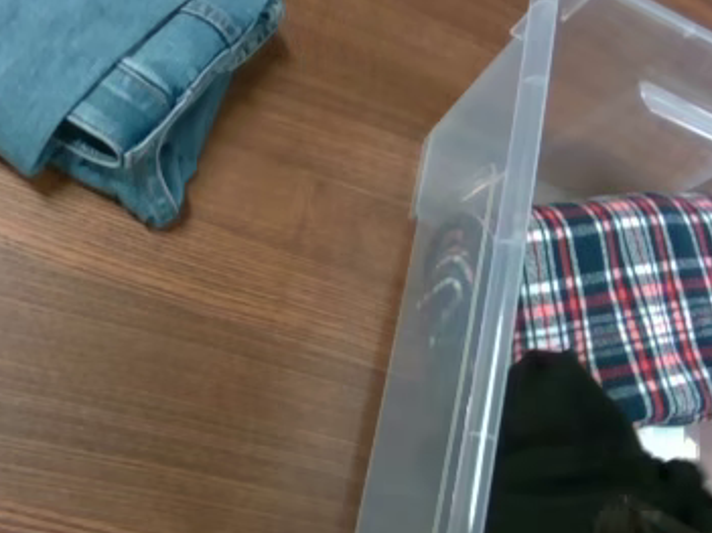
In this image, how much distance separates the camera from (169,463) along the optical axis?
329 mm

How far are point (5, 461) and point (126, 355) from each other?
0.254ft

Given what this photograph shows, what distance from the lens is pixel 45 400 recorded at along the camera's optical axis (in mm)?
311

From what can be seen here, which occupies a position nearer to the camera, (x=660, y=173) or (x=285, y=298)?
(x=285, y=298)

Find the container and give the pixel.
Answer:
(481, 335)

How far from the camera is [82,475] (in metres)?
0.310

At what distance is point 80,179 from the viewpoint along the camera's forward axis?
1.108ft

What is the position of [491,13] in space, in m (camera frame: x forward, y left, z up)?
(0.495, -0.096, 0.182)

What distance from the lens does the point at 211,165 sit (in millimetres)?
378

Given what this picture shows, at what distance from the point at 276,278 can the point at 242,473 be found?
0.110 meters

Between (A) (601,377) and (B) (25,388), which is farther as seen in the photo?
(A) (601,377)

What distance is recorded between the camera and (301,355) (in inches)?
14.65

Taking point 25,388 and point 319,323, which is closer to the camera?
point 25,388

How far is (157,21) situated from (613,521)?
31.2cm

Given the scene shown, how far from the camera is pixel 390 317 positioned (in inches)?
15.80

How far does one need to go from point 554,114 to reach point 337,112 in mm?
128

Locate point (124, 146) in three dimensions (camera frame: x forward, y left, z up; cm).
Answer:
(30.6, 11.0, 5.7)

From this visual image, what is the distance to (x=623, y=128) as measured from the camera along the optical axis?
1.286ft
